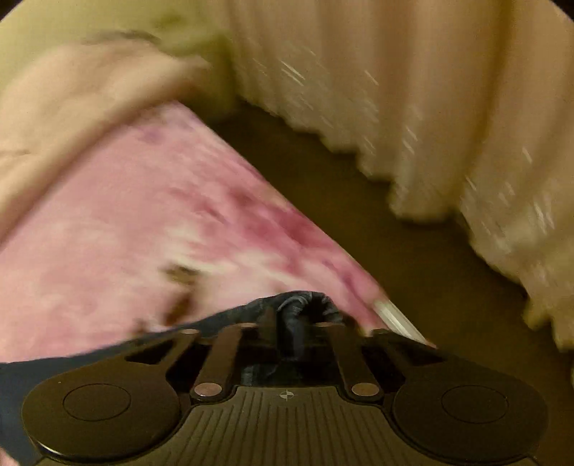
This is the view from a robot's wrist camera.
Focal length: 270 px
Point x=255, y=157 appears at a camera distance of 45.5in.
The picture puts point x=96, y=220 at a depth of 14.1in.
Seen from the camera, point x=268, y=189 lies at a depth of 12.0in.
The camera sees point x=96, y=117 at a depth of 18.4in.
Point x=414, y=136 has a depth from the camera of 21.7in.
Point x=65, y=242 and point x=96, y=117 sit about 13.1in from each other.
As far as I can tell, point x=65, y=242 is 13.9in from the camera.
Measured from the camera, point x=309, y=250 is 9.7in away.
